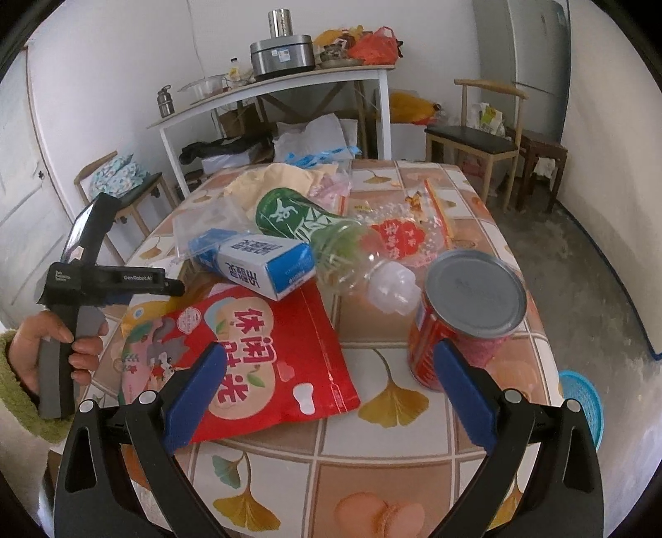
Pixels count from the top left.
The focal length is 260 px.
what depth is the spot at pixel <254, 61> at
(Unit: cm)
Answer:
77.9
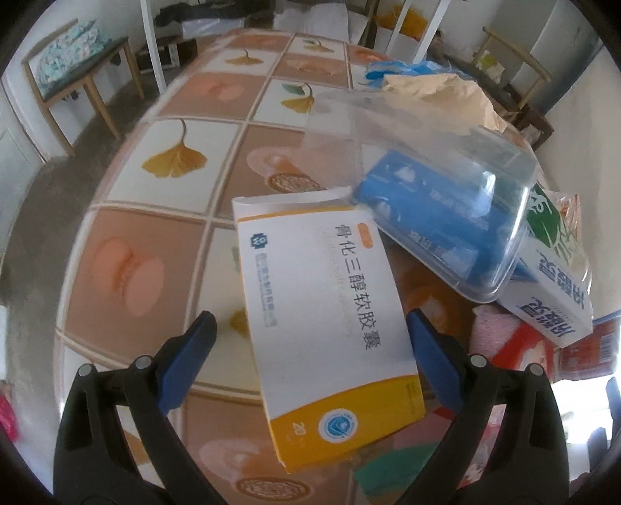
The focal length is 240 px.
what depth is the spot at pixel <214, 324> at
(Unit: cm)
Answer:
10.6
